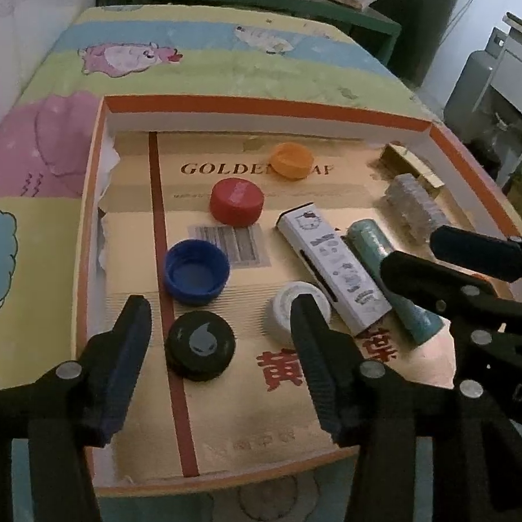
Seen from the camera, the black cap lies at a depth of 136 mm.
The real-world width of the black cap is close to 29 mm.
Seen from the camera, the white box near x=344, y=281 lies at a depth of 167 mm.
